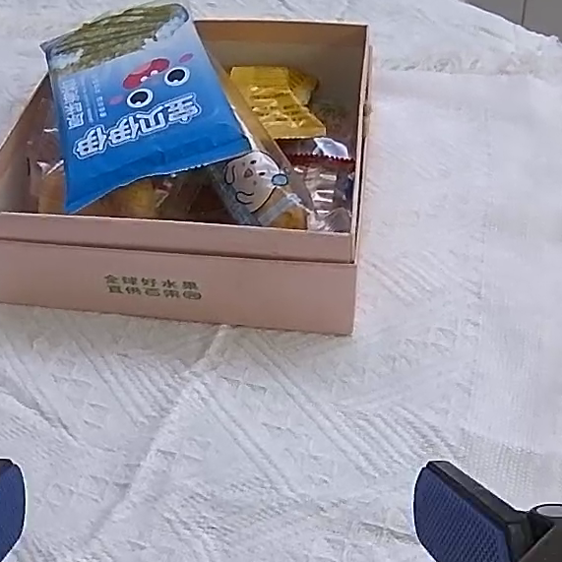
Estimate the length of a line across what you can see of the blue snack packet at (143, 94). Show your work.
True size: about 8.7 cm
Opposite edges: (57, 125), (217, 69)
Size in pixels = sqrt((217 - 57)^2 + (125 - 69)^2) = 170 px
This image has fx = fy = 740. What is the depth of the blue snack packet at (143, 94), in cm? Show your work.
Depth = focal length * true size / size in pixels = 740 * 8.7 / 170 = 37.9 cm
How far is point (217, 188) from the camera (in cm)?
36.1
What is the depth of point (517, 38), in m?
0.532
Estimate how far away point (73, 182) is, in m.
0.346
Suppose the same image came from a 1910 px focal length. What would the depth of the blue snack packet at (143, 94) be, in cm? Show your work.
Depth = focal length * true size / size in pixels = 1910 * 8.7 / 170 = 97.7 cm
